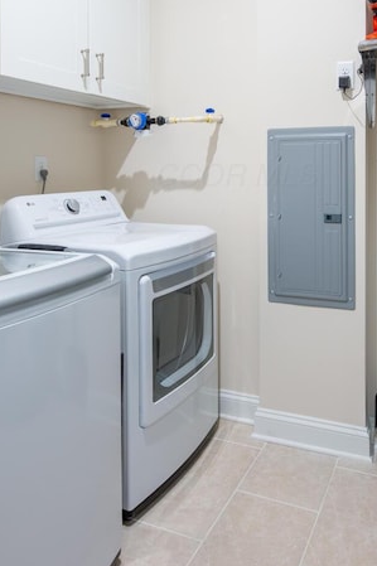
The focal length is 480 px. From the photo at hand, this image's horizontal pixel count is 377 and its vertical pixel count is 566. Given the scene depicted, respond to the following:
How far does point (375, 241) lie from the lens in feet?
7.10

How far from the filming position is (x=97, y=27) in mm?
2085

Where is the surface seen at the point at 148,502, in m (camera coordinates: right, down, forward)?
(-0.13, 0.78, 2.07)

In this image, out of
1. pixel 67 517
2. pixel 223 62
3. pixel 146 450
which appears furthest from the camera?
pixel 223 62

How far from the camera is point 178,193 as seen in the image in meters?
2.57

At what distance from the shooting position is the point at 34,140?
2.30 meters

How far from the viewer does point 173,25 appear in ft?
7.80

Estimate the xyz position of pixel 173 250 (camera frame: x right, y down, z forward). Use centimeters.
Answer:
(-5, -15, 189)

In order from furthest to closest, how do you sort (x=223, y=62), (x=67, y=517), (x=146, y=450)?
1. (x=223, y=62)
2. (x=146, y=450)
3. (x=67, y=517)

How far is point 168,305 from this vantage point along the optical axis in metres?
2.01

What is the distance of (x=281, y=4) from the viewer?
199 centimetres

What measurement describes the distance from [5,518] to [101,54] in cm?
179

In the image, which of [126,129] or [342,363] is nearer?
[342,363]

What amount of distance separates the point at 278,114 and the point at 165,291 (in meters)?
0.98

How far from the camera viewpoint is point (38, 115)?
2.29 metres

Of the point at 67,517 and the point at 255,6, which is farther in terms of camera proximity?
the point at 255,6

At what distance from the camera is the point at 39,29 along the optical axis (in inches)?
71.3

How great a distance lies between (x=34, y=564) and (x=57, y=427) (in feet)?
0.98

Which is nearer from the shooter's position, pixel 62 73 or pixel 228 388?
pixel 62 73

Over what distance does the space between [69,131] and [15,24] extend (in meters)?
0.81

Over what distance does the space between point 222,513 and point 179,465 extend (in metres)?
0.27

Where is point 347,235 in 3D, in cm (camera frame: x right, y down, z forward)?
(72, -23, 209)

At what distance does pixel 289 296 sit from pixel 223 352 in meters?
0.53
